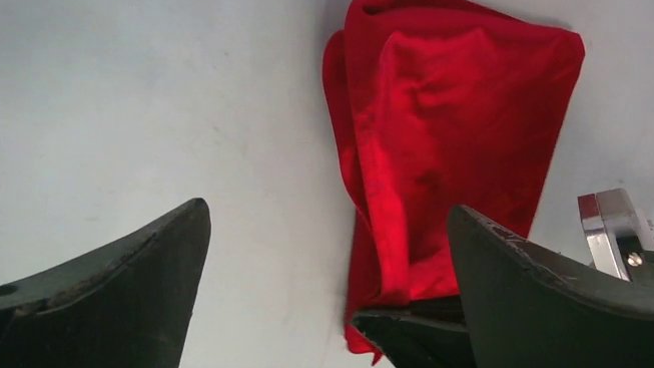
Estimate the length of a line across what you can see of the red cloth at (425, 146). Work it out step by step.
True span ≈ 19.8 cm
Edges: (378, 305), (470, 2)
Apparent span = √((470 − 378)² + (305 − 2)²) = 317 px
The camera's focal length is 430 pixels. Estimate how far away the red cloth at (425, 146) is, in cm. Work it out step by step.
Distance = focal length × true span / apparent span = 430 × 19.8 / 317 = 26.9 cm
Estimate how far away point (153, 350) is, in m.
0.104
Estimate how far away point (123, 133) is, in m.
0.190
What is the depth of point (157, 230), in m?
0.114
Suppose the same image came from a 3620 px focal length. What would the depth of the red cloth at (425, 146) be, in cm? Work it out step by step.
Distance = focal length × true span / apparent span = 3620 × 19.8 / 317 = 226.1 cm
